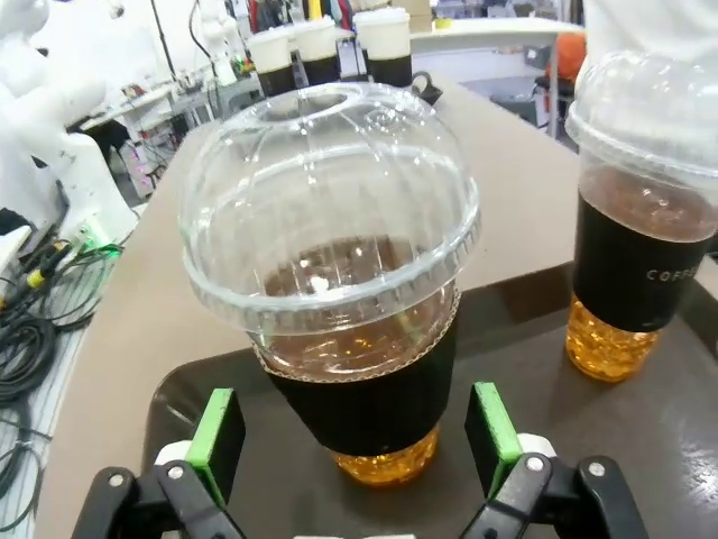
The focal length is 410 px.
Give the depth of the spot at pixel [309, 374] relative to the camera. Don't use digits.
Eleven centimetres
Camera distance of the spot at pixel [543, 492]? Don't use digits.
Eight centimetres
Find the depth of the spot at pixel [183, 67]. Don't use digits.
Two hundred thirty-five centimetres
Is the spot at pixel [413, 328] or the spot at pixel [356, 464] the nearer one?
The spot at pixel [413, 328]
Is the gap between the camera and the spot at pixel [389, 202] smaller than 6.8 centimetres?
No
